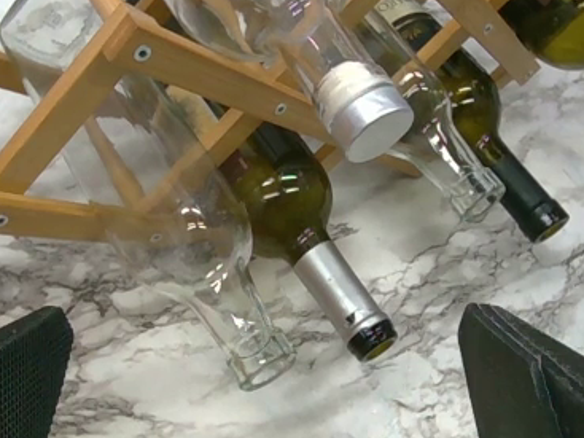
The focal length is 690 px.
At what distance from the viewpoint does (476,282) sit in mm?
509

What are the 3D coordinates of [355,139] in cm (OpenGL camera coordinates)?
(2.5, 3.1, -27.5)

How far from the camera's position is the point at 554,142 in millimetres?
596

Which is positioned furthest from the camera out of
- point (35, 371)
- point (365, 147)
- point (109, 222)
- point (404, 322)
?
point (404, 322)

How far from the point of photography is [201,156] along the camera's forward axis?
1.171 ft

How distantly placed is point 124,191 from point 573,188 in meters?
0.395

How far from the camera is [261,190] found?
407 millimetres

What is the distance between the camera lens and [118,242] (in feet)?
1.088

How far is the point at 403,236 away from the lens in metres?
0.524

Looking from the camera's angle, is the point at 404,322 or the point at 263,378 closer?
the point at 263,378

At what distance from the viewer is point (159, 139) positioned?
34.5cm

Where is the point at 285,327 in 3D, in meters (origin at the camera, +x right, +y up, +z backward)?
(-0.004, -0.074, -0.472)

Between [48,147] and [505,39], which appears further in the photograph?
[505,39]

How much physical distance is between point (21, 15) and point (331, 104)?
219mm

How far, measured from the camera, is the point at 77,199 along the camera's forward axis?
36.2 cm

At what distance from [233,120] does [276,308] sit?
0.158 metres

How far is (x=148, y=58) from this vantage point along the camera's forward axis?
0.289 meters

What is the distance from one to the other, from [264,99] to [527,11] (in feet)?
0.673

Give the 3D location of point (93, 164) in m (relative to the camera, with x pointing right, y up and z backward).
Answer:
(-0.101, 0.027, -0.351)

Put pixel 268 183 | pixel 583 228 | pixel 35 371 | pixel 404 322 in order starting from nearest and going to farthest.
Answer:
pixel 35 371 < pixel 268 183 < pixel 404 322 < pixel 583 228

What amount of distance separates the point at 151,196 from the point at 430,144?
157 millimetres

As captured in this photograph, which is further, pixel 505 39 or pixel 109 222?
pixel 505 39

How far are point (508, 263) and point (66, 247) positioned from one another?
32.6 cm
